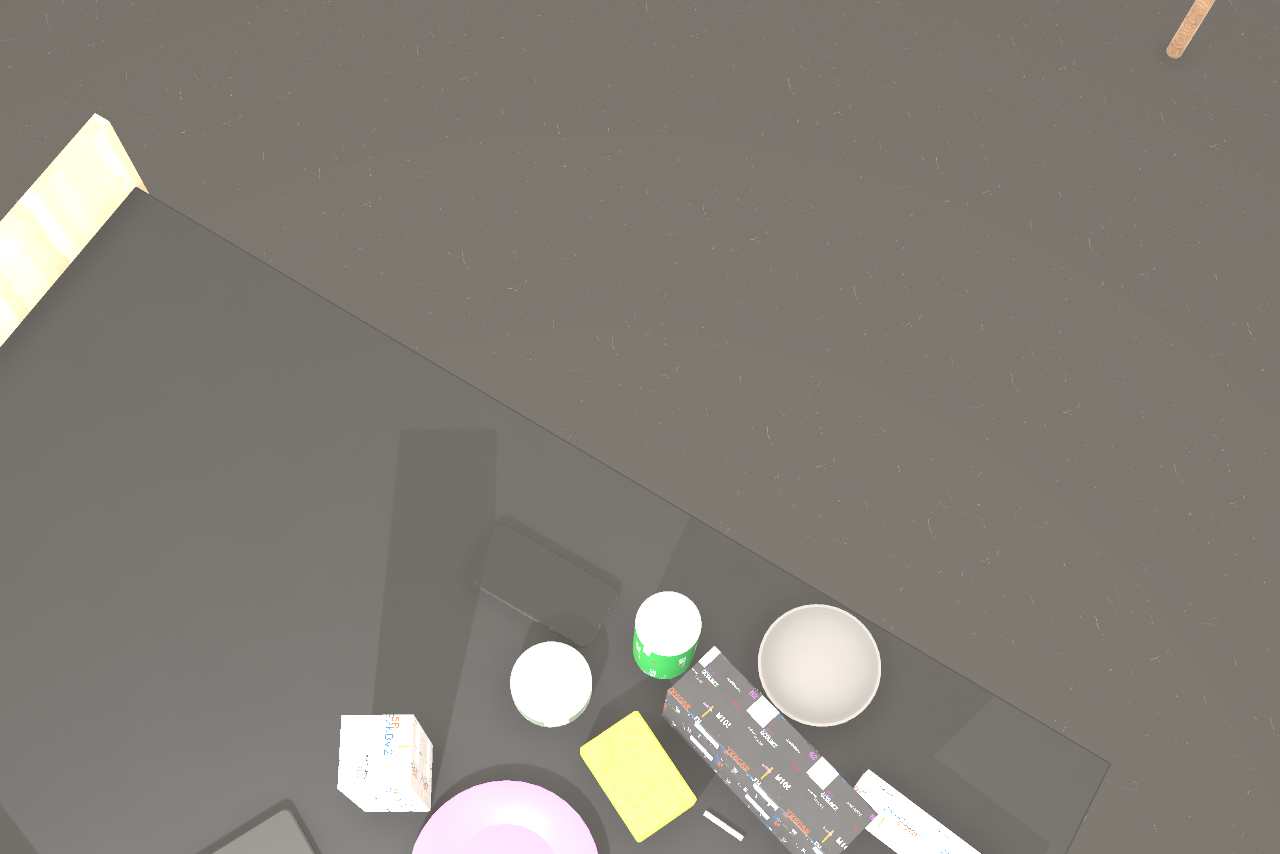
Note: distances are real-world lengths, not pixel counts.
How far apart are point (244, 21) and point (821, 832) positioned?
188.9cm

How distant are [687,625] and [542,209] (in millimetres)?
1226

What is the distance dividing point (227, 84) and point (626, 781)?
1.62 m

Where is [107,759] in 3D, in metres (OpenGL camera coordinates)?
(-0.549, -0.343, -1.584)

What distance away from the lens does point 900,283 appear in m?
2.56

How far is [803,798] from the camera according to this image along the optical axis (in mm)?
1448

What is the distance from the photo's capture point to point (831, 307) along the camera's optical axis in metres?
2.54

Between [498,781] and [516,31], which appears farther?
[516,31]

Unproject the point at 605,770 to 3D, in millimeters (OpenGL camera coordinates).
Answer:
(-35, -348, -1556)

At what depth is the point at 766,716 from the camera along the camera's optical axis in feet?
4.84

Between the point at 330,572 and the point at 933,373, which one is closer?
the point at 330,572

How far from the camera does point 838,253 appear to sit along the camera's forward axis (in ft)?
8.46

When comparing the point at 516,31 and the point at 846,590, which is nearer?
the point at 846,590

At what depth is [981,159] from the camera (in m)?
2.65

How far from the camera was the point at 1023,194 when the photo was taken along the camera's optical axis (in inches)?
103.48

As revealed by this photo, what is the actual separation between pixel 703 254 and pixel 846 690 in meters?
1.11

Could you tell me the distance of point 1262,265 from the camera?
8.505ft
